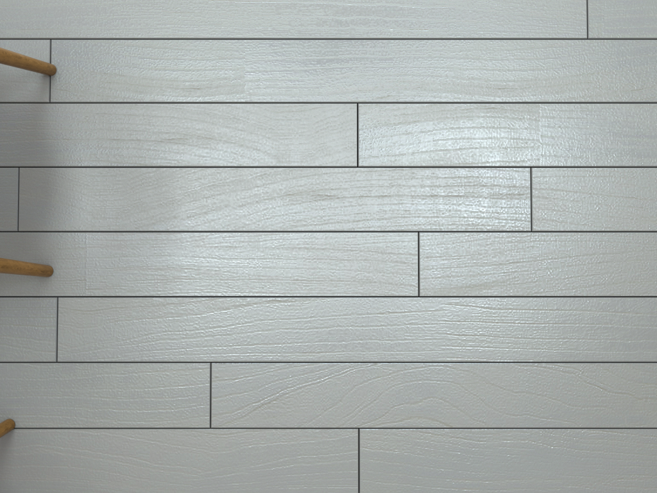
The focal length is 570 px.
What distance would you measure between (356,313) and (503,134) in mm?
469

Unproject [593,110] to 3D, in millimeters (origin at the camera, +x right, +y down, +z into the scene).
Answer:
(537, -241, 1155)

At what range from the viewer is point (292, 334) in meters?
1.14

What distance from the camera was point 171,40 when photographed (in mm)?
1159

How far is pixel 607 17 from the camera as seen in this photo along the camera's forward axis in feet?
3.81

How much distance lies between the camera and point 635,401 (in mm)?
1137

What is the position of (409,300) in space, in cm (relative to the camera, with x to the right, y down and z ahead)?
(16, 14, 114)

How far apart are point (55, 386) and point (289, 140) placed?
0.68 m

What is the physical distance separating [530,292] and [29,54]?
112 centimetres

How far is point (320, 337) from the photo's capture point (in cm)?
114

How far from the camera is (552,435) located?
1.13 m

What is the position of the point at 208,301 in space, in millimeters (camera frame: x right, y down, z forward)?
(-242, 145, 1144)

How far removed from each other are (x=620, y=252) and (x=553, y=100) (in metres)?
0.34

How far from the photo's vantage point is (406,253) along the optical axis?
45.1 inches

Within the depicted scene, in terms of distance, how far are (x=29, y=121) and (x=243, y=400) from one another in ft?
2.34

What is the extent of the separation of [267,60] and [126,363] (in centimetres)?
67

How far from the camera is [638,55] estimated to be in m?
1.16

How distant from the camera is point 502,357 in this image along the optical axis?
3.74 ft
